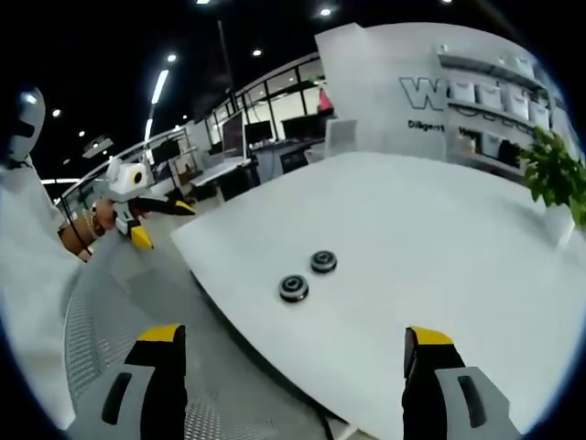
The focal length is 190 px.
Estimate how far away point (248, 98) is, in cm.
381.8
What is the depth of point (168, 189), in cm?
315.0
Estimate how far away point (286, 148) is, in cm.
220.1
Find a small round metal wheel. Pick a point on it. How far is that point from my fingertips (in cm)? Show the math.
Where the fingertips would meet: at (301, 322), depth ~ 12.5 cm
Small round metal wheel: at (294, 288), depth ~ 26.1 cm
Ahead = object depth - fingertip depth = 26.1 - 12.5 = 13.6 cm
Right of the fingertips ~ -0.5 cm
Down from the fingertips ~ 1.4 cm
Straight-line distance = sqrt(ahead**2 + right**2 + down**2) = sqrt(13.6**2 + (-0.5)**2 + 1.4**2) = 13.7 cm
